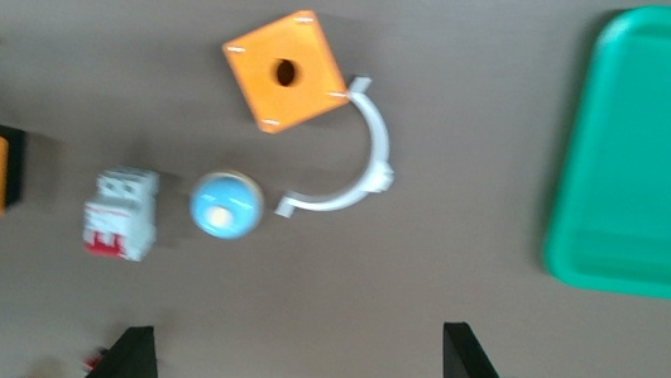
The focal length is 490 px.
The gripper tips — how far from the blue domed button seen at (225, 200)? approx. 30 centimetres
